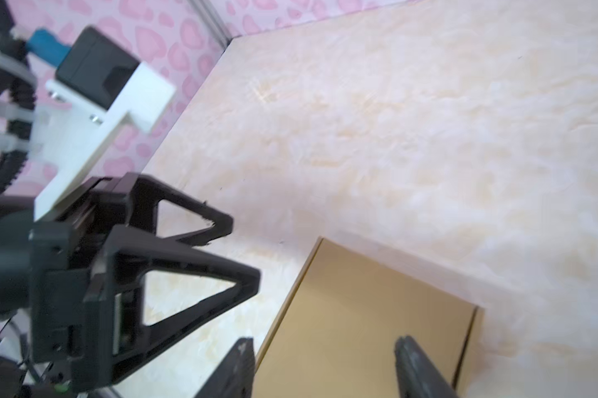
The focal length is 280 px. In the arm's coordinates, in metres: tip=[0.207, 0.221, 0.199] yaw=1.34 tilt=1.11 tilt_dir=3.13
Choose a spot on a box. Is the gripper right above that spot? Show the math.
Box: at (326, 394)
Going straight down, the gripper lands at: (414, 382)
Offset right in the image ≈ -0.061 m
Offset up in the image ≈ -0.008 m
Image right, in the arm's axes = (cos(yaw), sin(yaw)) = (cos(1.34), sin(1.34)) = (0.229, 0.973)
Image up, in the arm's axes = (-sin(yaw), cos(yaw)) = (-0.973, 0.229)
Move = offset right · image right + offset up · image up = -0.061 · (0.229, 0.973) + (-0.008) · (-0.973, 0.229) = (-0.006, -0.061) m
Goal = tip + move = (0.207, 0.221) + (-0.006, -0.061) = (0.201, 0.160) m
Distance to move = √((-0.006)² + (-0.061)²) = 0.061 m
Lined up (within 0.02 m)? 0.061 ≥ 0.02, so no
